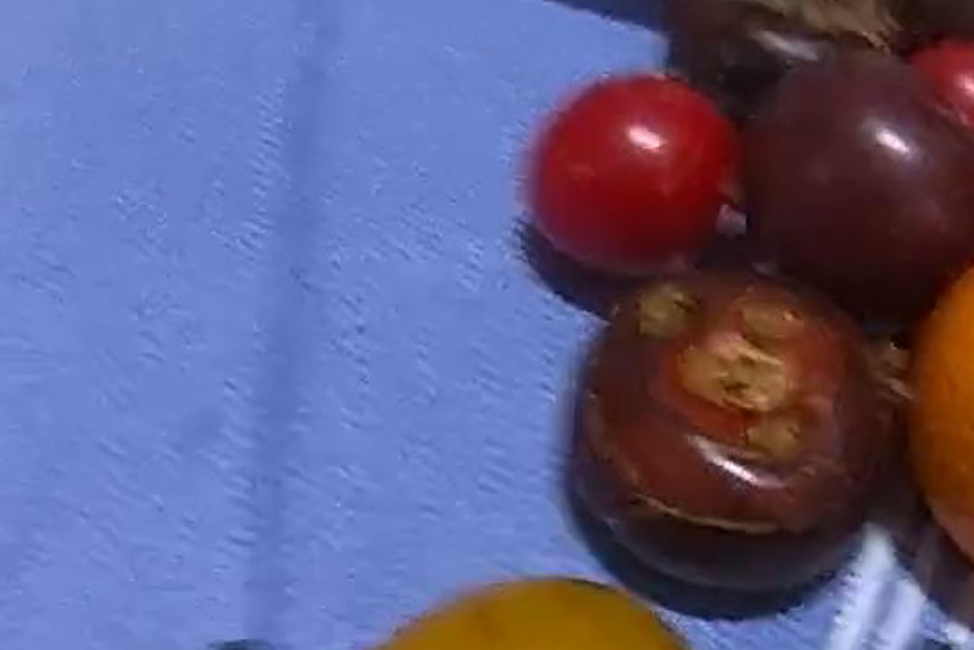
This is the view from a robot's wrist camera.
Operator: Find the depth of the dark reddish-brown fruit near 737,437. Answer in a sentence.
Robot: The dark reddish-brown fruit near 737,437 is at a depth of 124 mm.
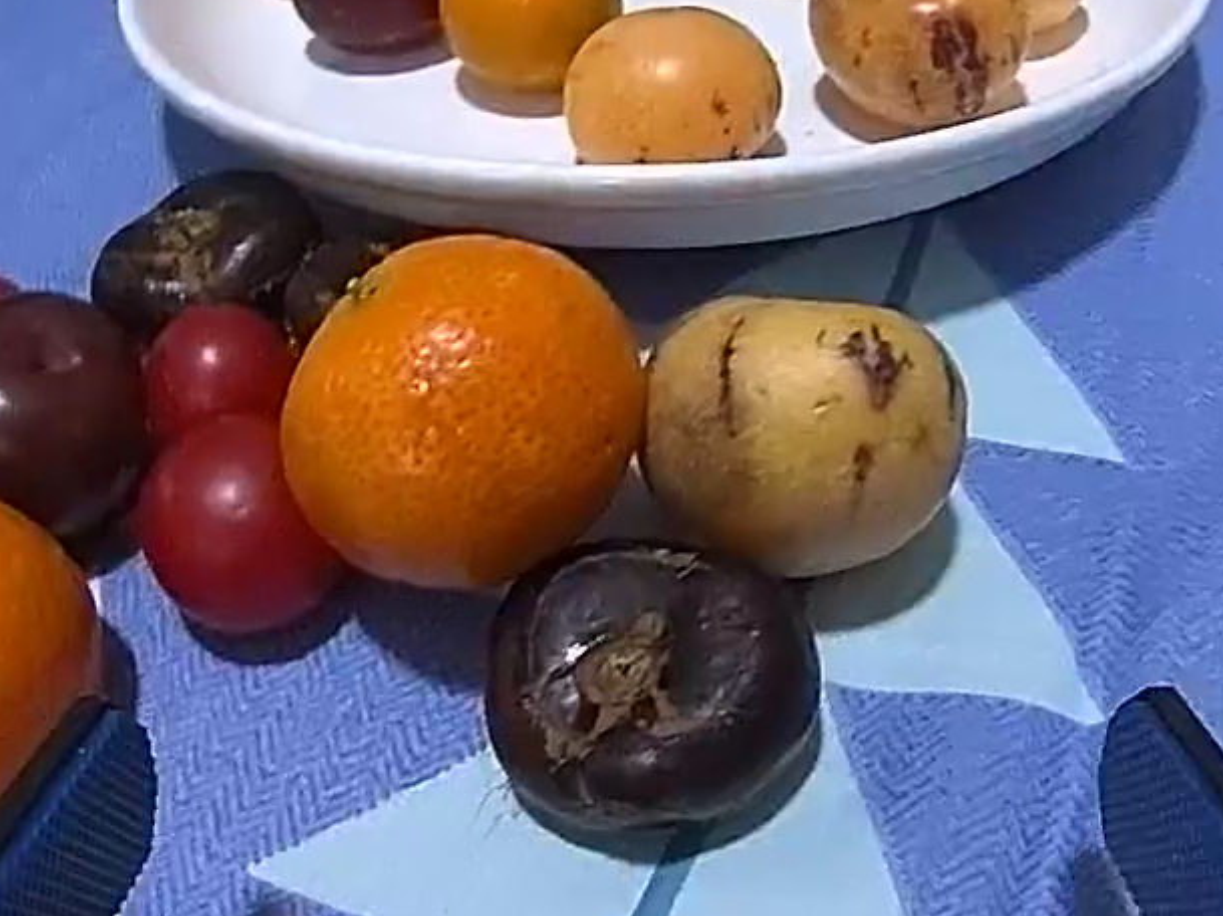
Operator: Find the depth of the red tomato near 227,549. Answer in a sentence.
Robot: The red tomato near 227,549 is at a depth of 159 mm.
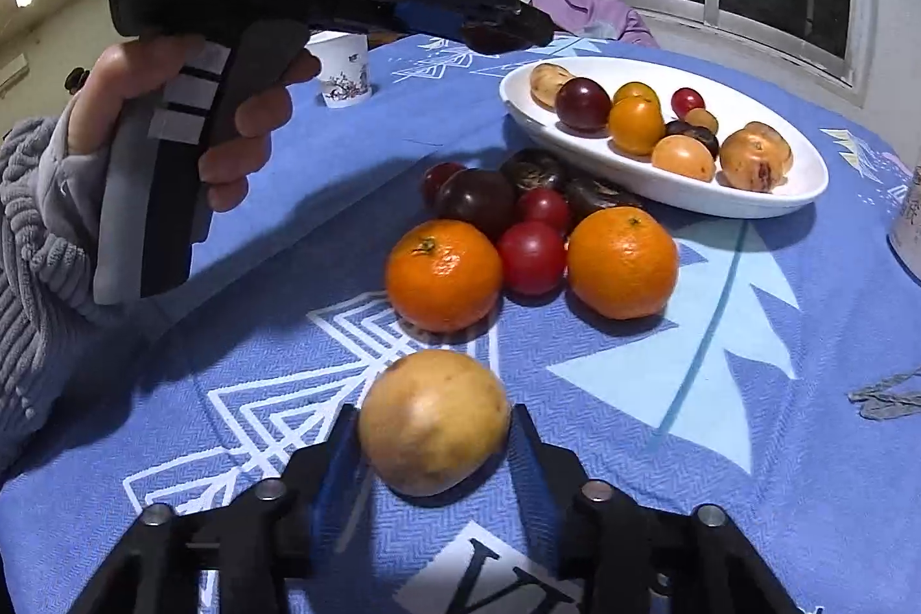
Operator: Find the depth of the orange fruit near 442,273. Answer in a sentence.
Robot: The orange fruit near 442,273 is at a depth of 139 mm.
